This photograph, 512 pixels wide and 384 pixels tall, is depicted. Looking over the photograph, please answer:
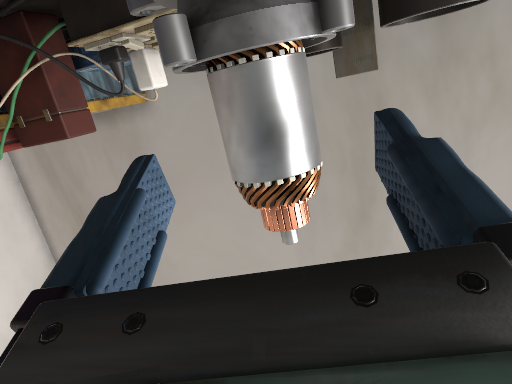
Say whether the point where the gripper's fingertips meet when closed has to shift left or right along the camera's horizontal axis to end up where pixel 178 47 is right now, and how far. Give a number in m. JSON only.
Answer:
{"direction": "left", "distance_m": 0.037}

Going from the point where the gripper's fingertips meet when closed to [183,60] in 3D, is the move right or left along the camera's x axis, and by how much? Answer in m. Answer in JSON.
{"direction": "left", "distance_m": 0.036}

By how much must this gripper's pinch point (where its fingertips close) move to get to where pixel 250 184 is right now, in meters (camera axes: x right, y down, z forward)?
(-0.007, 0.010, 0.037)

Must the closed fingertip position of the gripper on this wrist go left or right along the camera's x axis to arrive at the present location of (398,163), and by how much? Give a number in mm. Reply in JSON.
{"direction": "right", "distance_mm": 41}

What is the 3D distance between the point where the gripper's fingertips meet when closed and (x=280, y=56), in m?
0.054

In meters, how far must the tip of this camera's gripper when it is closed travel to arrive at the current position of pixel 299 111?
0.040

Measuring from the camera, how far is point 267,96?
6.63 inches

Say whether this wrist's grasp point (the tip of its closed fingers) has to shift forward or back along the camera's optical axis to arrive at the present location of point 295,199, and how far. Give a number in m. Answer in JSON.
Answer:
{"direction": "forward", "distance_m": 0.038}

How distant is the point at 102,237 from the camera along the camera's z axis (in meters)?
0.108

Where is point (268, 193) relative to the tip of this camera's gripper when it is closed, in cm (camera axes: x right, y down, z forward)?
(0.2, 1.5, 3.4)

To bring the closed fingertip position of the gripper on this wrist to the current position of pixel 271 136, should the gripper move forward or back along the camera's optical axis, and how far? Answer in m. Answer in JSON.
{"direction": "forward", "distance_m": 0.021}

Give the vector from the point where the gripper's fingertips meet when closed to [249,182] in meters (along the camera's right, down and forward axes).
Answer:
(-0.008, 0.009, 0.034)

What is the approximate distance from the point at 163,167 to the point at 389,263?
754 millimetres

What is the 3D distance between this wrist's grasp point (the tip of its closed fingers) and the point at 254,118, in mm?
31

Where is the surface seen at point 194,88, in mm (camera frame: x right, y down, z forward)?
(-124, -209, 689)

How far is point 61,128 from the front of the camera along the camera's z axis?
426 millimetres

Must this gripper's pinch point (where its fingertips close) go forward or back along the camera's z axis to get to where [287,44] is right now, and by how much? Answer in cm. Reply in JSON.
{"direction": "forward", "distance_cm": 2.0}

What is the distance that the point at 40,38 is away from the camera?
40.5cm

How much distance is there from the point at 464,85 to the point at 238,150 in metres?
0.526

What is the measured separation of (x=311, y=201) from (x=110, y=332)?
2.131 feet
